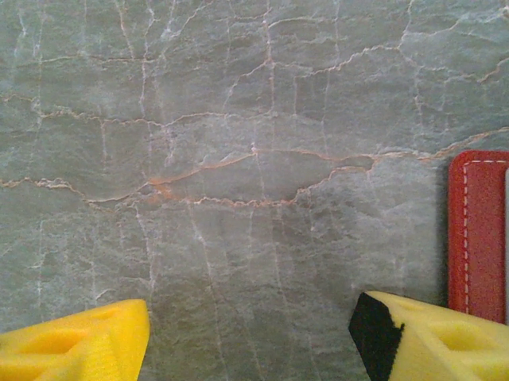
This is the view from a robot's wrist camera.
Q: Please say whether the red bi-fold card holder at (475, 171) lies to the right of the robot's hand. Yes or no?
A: Yes.
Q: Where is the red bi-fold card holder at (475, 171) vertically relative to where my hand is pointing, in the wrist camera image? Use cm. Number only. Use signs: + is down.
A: -3.9
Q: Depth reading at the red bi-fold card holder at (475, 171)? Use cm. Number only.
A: 8.7
